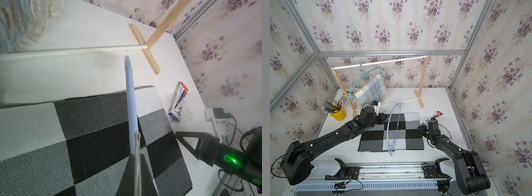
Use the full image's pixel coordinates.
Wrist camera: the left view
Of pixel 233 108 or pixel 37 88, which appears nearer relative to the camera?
pixel 37 88

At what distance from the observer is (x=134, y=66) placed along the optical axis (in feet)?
1.267

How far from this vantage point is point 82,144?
0.727 ft

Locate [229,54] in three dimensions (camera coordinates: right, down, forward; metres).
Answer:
(0.494, -0.207, 0.520)

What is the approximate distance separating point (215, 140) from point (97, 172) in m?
0.273

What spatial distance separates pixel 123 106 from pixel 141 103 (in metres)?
0.061

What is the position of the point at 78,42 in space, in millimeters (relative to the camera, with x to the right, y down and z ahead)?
(-143, -141, 307)

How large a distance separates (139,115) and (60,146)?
0.189 metres

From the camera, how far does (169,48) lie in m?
0.567

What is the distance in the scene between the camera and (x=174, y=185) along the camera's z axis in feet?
0.960

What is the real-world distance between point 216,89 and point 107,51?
60.4 centimetres

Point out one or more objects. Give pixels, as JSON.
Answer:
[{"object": "light blue hanger", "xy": [130, 94]}]

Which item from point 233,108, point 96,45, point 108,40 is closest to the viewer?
point 96,45

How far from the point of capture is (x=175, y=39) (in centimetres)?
71.3

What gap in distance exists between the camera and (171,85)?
0.463m

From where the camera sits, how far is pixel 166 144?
0.325m

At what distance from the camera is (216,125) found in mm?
290

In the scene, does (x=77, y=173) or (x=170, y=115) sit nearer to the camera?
(x=77, y=173)
